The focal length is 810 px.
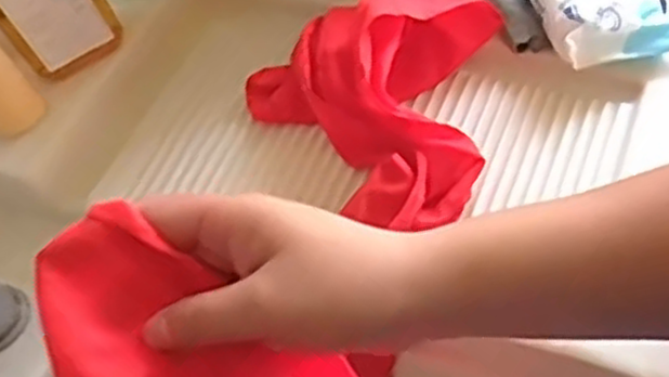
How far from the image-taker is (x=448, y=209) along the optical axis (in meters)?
0.53

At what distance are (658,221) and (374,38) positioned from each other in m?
0.29

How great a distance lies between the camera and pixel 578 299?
0.32 metres

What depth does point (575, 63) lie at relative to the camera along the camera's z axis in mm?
561

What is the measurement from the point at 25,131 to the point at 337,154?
0.22m

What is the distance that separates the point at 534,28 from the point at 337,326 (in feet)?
1.18

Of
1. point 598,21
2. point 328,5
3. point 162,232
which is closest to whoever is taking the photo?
point 162,232

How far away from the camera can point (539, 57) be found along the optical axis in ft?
1.93

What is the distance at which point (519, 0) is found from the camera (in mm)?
600

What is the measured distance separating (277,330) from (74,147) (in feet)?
1.26

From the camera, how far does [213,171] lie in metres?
0.62

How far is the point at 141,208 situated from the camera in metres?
0.33

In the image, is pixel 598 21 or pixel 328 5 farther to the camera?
pixel 328 5

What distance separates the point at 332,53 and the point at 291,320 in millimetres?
324

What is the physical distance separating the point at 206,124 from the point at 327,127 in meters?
0.11

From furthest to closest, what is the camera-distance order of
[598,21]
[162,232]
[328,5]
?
1. [328,5]
2. [598,21]
3. [162,232]

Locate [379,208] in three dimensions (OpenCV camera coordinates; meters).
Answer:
(0.031, 0.012, 0.525)

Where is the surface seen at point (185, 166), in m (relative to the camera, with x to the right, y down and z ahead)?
(-0.105, -0.018, 0.626)

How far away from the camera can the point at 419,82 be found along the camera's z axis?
1.989 feet

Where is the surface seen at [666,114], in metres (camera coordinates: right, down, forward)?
(0.237, -0.052, 0.547)

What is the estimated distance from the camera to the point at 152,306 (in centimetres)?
32.9
